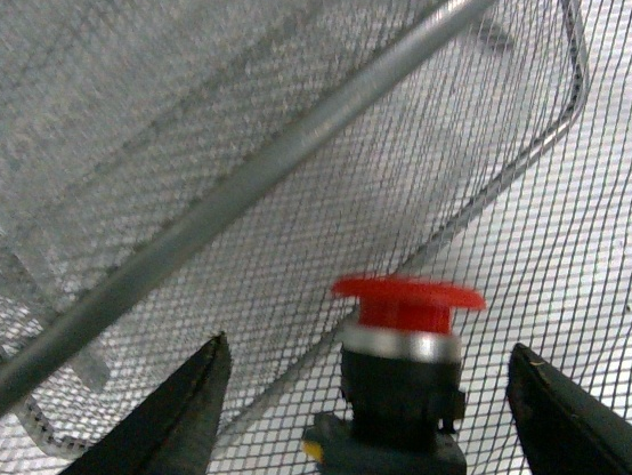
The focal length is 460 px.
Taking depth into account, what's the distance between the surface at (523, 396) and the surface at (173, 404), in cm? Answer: Approximately 7.1 cm
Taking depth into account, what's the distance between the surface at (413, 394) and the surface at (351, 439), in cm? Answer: Approximately 1.6 cm
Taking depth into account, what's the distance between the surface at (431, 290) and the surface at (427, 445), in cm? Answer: Approximately 3.1 cm
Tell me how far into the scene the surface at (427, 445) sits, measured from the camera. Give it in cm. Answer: Approximately 8.9 cm
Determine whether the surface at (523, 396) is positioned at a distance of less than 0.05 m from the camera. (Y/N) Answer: N
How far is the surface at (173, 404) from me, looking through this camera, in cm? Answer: Approximately 7.7 cm
